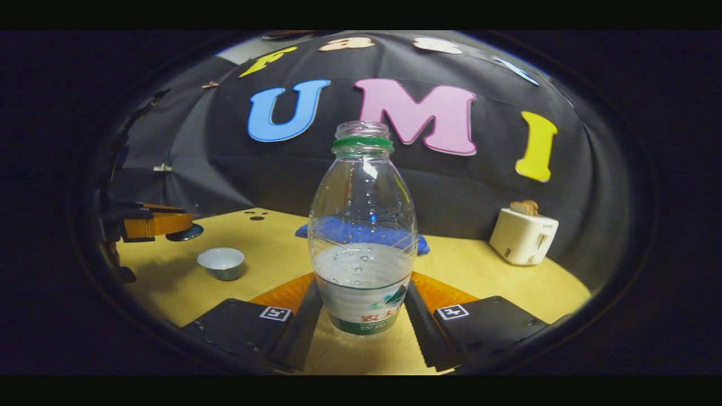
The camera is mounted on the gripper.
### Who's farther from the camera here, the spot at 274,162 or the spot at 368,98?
spot at 274,162

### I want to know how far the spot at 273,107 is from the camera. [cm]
52.7

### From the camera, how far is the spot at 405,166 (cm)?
53.6

